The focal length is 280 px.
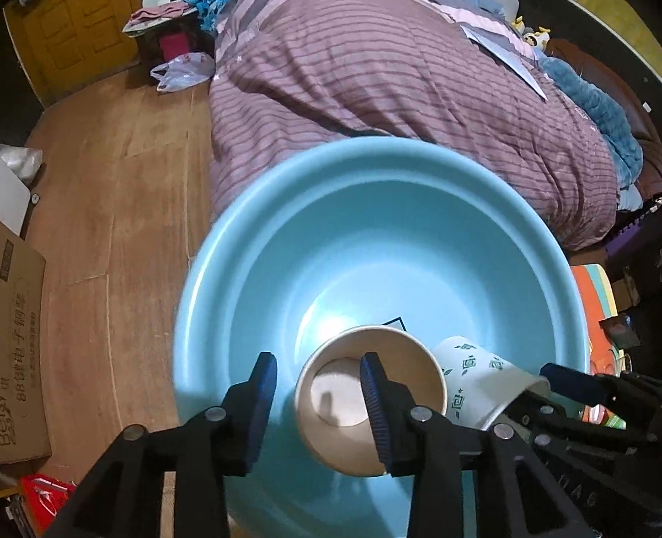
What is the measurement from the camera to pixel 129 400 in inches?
22.25

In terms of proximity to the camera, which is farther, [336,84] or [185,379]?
[336,84]

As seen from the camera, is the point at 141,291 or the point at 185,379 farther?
the point at 141,291

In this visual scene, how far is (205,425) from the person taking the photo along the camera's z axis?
66 millimetres

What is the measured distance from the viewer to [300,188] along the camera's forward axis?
16.3cm

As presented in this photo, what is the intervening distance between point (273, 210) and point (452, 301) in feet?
0.592

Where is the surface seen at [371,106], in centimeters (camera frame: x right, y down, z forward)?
(5.9, -22.6, 34.0)

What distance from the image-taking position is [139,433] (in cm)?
5.7

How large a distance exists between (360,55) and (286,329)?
38.2 centimetres

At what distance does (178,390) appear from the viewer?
106 millimetres

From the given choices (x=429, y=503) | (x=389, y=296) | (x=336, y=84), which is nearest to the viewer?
(x=429, y=503)

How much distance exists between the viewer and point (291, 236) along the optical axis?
17.6 centimetres

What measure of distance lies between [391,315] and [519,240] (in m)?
0.130

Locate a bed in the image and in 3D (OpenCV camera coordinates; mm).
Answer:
(389, 86), at (84, -254, 325)

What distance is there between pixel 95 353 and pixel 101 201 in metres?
0.567

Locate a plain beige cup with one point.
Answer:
(336, 395)

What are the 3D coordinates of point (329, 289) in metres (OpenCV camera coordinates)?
(-0.001, 0.016, 0.224)

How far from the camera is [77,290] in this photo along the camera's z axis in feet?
2.109

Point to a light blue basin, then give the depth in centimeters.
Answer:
(274, 228), 15.7 centimeters

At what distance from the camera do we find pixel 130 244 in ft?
2.403
